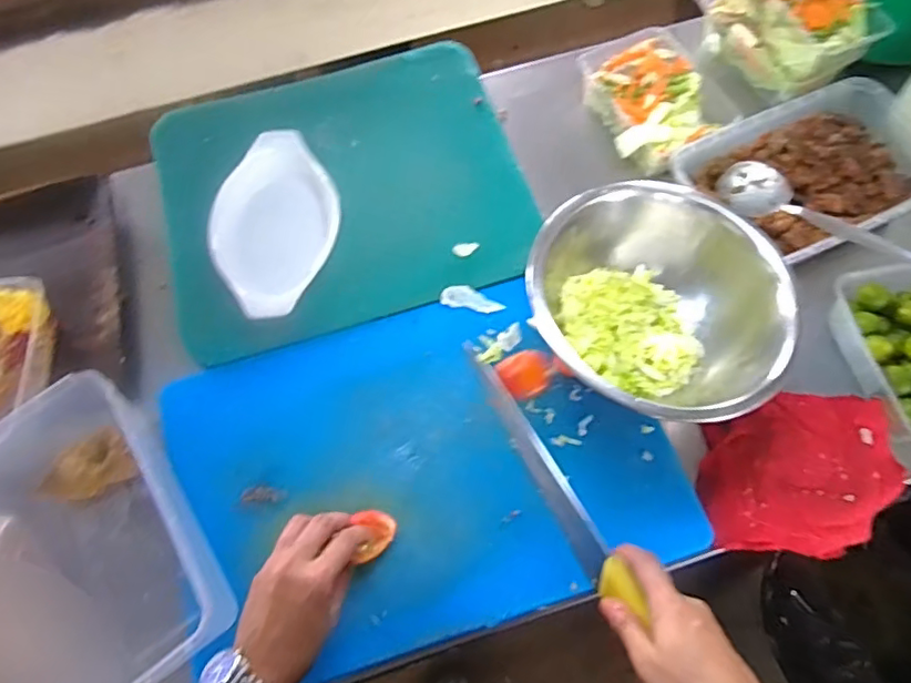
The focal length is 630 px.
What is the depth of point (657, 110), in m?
0.699
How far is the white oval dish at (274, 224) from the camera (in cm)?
66.1
